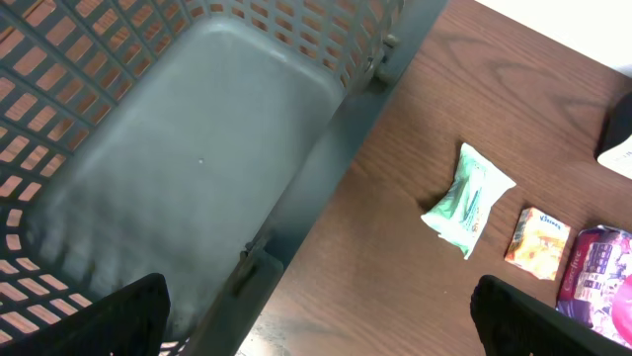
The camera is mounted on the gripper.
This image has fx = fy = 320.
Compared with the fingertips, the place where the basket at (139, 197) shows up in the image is higher.
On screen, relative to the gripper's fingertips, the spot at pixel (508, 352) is lower.
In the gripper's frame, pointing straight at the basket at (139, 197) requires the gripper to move down.
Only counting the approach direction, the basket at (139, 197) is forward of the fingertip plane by 25.1 centimetres.
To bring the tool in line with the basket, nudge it left.
